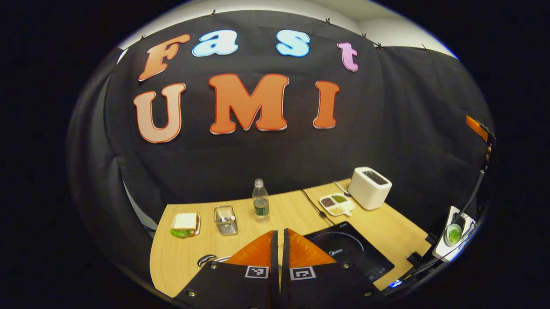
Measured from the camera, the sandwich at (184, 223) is 42 cm away.
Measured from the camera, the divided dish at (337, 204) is 57 cm away.
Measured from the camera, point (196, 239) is 40 cm away.
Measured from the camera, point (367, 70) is 58 cm away.
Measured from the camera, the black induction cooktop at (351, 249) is 30 cm away.
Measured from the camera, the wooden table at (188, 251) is 33 cm away.
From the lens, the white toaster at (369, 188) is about 48 cm away.
